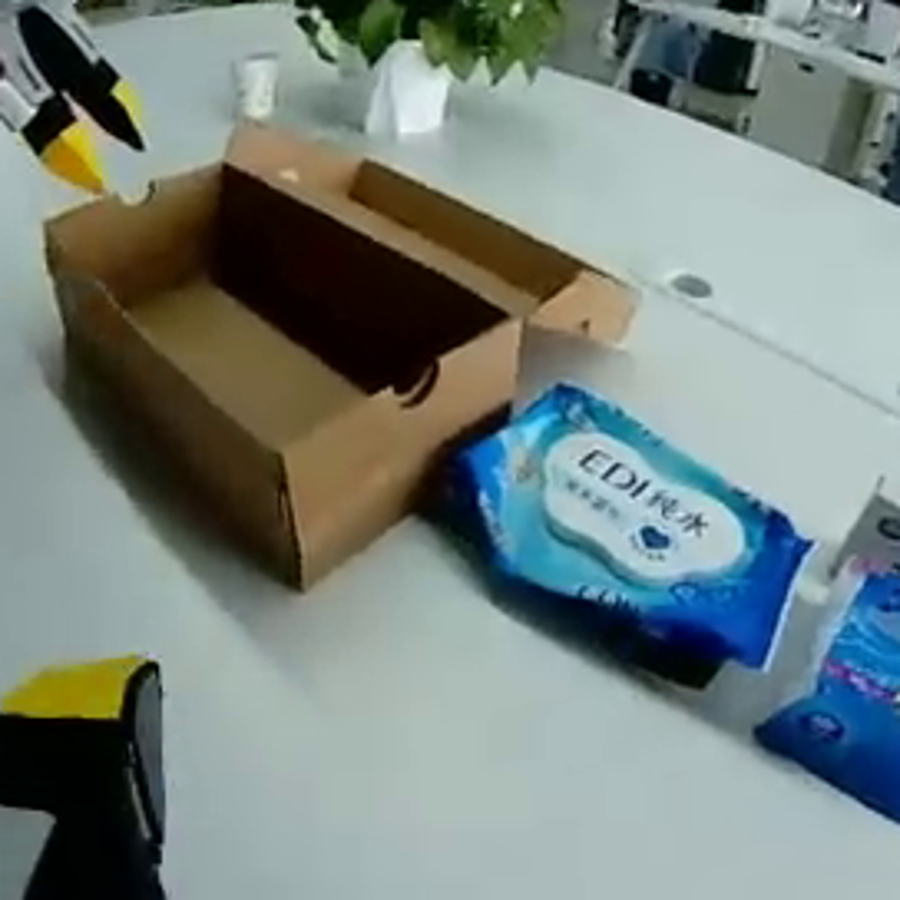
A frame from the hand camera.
Question: I need the length of the blue pack at (580,501). No need to be exact.
Answer: approximately 17cm

Question: What's the distance from my viewpoint to the box at (309,319)? No need to be exact.
Answer: approximately 46cm

Question: How far off is the blue pack at (580,501) from whoever took this picture? No need to be exact.
Answer: approximately 33cm

